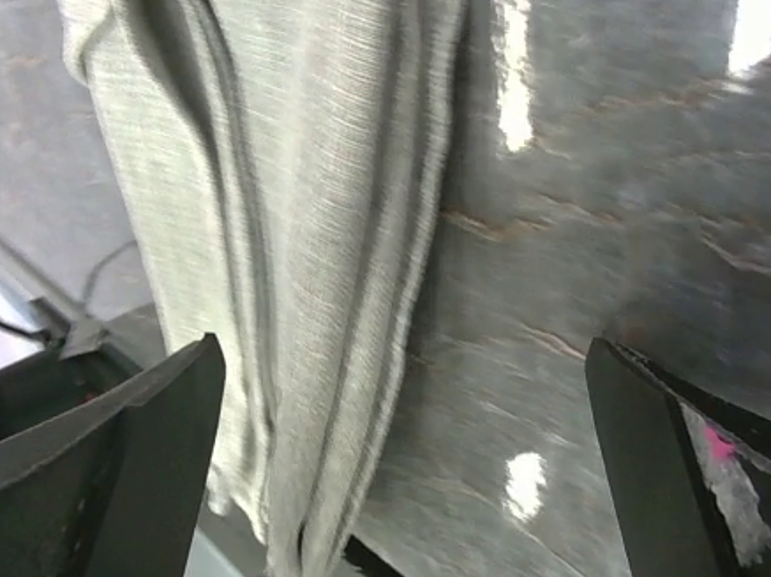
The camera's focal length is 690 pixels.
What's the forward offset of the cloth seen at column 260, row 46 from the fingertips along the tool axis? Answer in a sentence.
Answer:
Measured along the approach axis, the fingertips are short of the cloth seen at column 260, row 46 by 0.083 m.
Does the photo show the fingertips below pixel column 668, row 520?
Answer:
No.
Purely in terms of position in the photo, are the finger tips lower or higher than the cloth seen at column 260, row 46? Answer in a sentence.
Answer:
The finger tips are lower in the photo.
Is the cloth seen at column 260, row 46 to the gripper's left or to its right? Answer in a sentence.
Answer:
In this image, the cloth seen at column 260, row 46 sits on the gripper's left.
